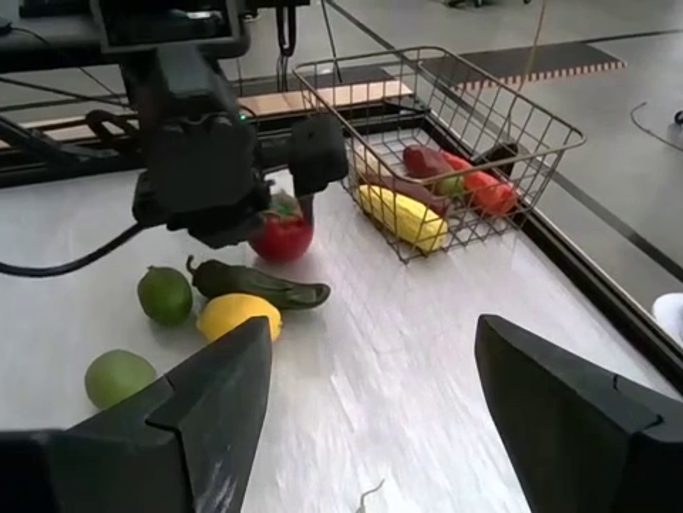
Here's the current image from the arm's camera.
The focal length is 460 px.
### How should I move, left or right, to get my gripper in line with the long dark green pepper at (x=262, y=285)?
Easy: left.

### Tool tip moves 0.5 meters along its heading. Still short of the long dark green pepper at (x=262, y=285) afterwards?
no

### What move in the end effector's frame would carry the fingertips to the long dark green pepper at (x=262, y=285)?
It's 0.075 meters to the left, 0.115 meters down and 0.290 meters forward.

